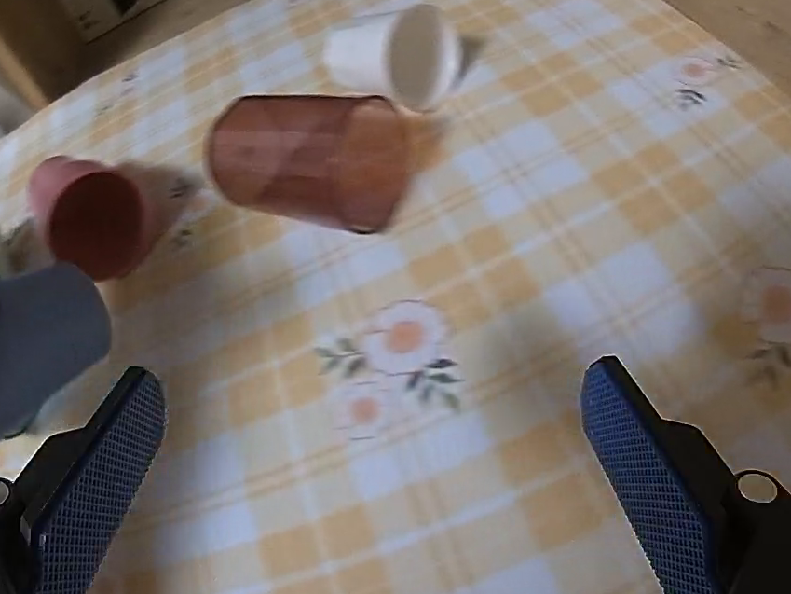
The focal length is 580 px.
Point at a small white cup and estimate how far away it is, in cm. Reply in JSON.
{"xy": [405, 56], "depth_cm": 32.8}
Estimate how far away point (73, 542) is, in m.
0.071
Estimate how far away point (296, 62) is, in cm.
43.9
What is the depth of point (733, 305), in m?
0.212
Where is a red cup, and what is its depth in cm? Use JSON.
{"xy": [89, 212], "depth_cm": 36.5}
